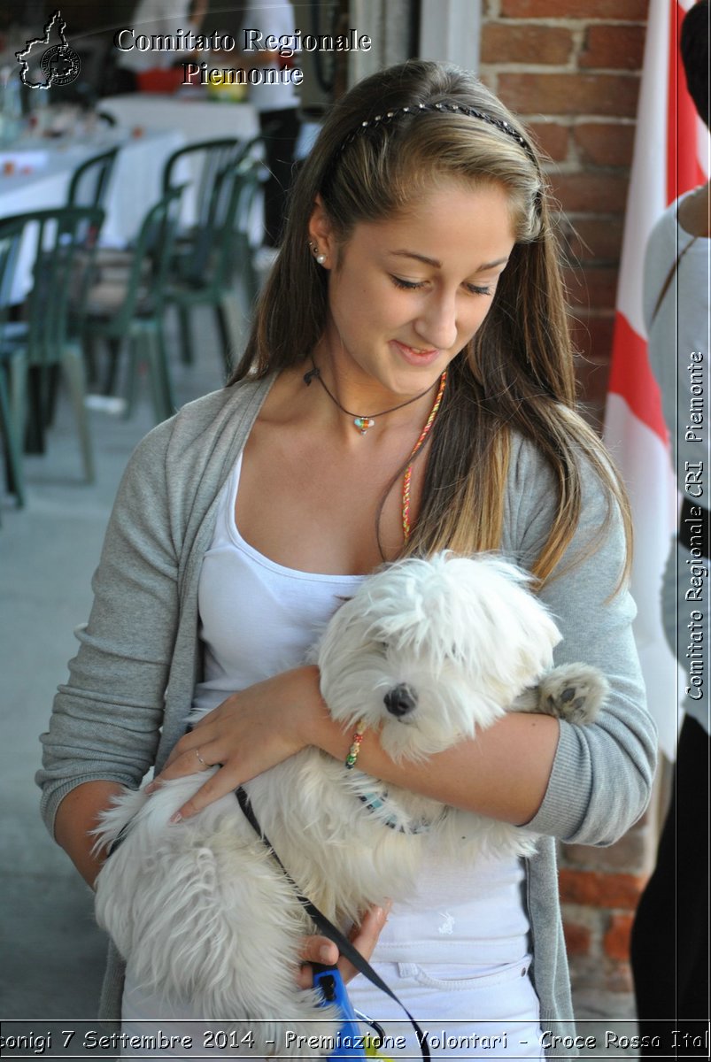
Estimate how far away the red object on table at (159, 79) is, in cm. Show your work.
Edge pixels: (136, 81), (183, 79)
Actual size: about 32.9 cm
Apparent size = sqrt((183 - 136)^2 + (81 - 79)^2) = 47 px
Focal length: about 1040 px
Depth = focal length * actual size / apparent size = 1040 * 32.9 / 47 = 728.0 cm
